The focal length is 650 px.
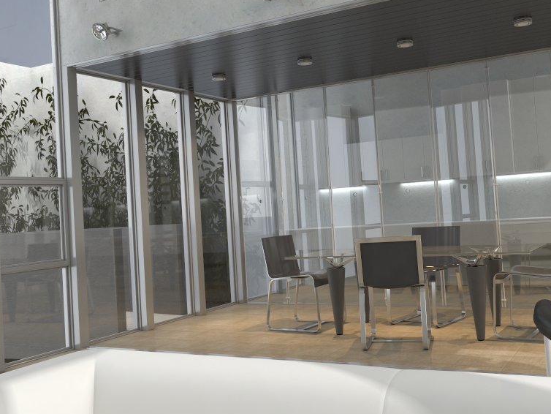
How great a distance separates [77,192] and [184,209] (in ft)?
5.73

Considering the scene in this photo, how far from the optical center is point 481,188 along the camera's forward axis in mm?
6954

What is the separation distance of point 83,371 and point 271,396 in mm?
747

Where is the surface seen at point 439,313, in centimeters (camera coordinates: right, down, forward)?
(174, 112, 681)

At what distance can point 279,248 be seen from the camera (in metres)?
6.81

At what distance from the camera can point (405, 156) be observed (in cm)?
740

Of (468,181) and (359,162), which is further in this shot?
(359,162)

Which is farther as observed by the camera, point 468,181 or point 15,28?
point 468,181

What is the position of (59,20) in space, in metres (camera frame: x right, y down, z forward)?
(-2.08, -1.80, 6.30)

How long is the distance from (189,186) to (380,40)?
3073 mm

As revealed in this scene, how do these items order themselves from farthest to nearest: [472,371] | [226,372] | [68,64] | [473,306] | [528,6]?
[68,64] → [473,306] → [528,6] → [472,371] → [226,372]

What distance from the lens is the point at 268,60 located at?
646cm

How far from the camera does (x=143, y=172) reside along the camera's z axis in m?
7.09

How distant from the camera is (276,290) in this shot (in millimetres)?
8324

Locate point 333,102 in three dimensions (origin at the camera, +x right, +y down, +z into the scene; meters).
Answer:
(0.71, -1.28, 7.88)

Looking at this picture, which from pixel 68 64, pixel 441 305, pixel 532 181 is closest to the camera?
pixel 68 64

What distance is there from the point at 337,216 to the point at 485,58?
2.50 meters

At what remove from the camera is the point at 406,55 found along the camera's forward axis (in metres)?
6.53

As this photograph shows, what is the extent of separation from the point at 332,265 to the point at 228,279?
9.05 ft

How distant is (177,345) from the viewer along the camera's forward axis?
610 cm

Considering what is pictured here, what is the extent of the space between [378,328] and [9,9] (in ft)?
14.7

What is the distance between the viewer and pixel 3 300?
18.7ft

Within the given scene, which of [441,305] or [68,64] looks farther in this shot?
[441,305]
